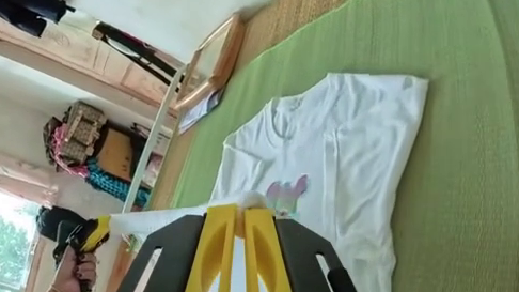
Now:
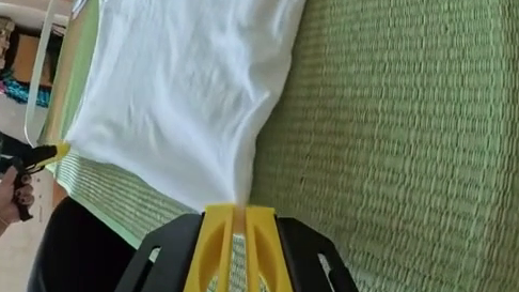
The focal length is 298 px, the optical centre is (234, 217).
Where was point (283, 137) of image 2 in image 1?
[404, 269]
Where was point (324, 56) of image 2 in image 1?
[428, 226]
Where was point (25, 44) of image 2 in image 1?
[112, 138]
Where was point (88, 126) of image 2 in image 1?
hidden
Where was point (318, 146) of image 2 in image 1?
[425, 275]
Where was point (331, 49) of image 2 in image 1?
[432, 222]
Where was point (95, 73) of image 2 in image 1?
[223, 194]
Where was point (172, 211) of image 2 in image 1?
out of view
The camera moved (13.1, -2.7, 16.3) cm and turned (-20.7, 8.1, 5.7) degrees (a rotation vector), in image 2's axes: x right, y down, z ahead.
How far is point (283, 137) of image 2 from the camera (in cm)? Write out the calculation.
Same point in image 1: (404, 269)
Lens distortion: too large to triangulate
Depth by eye ≈ 20.1 cm
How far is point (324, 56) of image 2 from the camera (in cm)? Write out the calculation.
Same point in image 1: (428, 226)
Lens distortion: too large to triangulate
Depth by eye ≈ 17.7 cm
